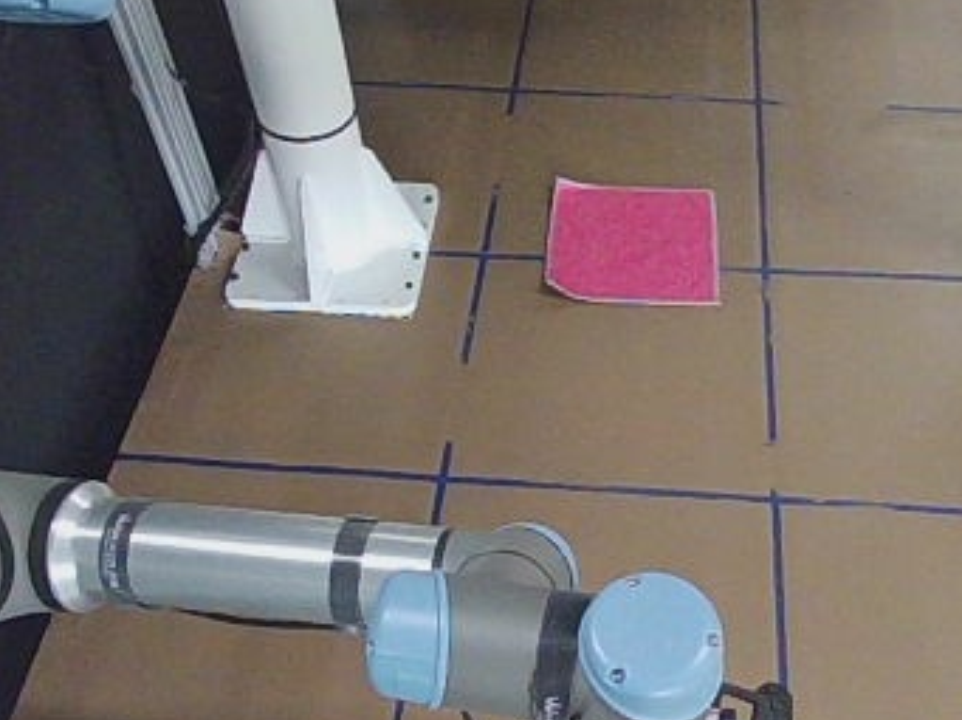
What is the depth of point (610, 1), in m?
1.867
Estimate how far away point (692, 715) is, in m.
0.555
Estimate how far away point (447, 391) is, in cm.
133.4
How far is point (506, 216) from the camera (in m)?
1.531
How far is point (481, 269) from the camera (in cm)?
146.5
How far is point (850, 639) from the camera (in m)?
1.129
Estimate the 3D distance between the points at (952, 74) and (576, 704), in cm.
158.4
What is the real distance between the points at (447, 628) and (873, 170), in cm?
129.9
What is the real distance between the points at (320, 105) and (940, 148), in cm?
95.8
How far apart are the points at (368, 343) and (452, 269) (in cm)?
17.7
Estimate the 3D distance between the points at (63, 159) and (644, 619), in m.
1.076
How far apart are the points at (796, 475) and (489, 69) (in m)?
0.955
